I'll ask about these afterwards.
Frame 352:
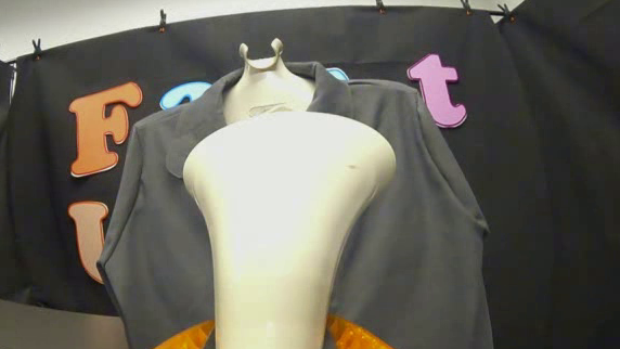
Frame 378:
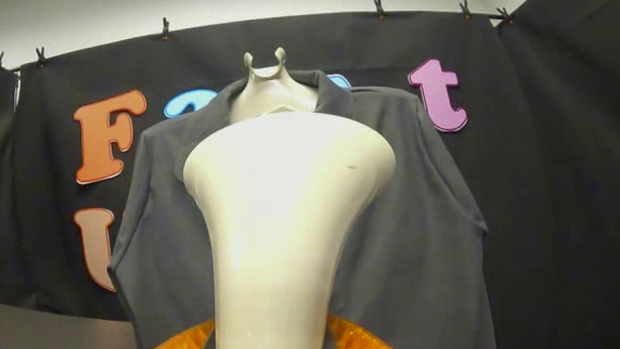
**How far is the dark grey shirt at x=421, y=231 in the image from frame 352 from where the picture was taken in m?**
0.377

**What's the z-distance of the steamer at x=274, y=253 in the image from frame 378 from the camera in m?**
0.110

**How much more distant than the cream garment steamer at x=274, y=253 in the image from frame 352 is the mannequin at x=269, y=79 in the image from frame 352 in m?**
0.350

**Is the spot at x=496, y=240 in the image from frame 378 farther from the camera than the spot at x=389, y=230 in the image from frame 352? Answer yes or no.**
Yes

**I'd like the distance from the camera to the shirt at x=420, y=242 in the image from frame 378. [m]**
0.386

